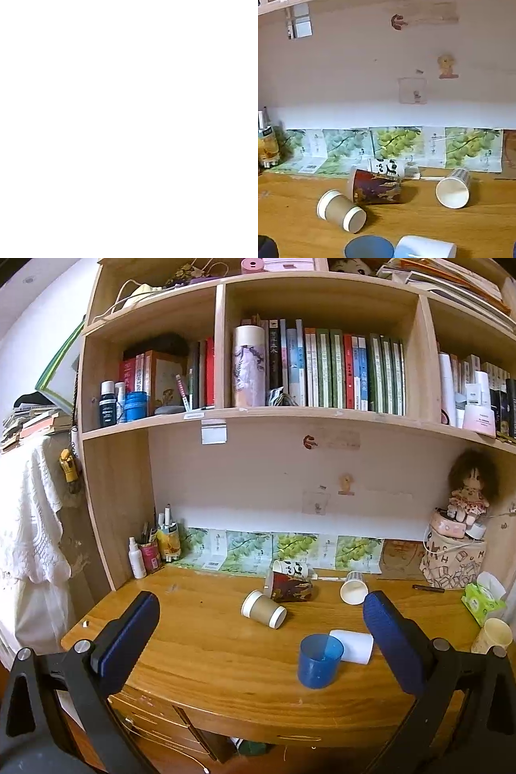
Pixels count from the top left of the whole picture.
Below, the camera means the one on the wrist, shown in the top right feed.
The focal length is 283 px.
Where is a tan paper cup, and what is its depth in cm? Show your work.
Pixel: (341, 208)
Endpoints: (319, 200), (365, 223)
Size in pixels = √((365 - 319)² + (223 - 200)²) = 51 px
Actual size ≈ 10.3 cm
Depth = focal length · actual size / size in pixels = 283 · 10.3 / 51 = 57.2 cm
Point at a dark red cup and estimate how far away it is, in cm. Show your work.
Pixel: (377, 188)
Endpoints: (350, 184), (400, 194)
Size in pixels = √((400 - 350)² + (194 - 184)²) = 51 px
Actual size ≈ 10.7 cm
Depth = focal length · actual size / size in pixels = 283 · 10.7 / 51 = 59.4 cm
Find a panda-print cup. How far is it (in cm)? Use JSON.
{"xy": [388, 169], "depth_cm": 66.3}
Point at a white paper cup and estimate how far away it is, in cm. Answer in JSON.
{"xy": [453, 188], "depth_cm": 57.1}
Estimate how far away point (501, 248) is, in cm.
46.2
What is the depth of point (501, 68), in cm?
61.7
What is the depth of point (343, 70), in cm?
71.8
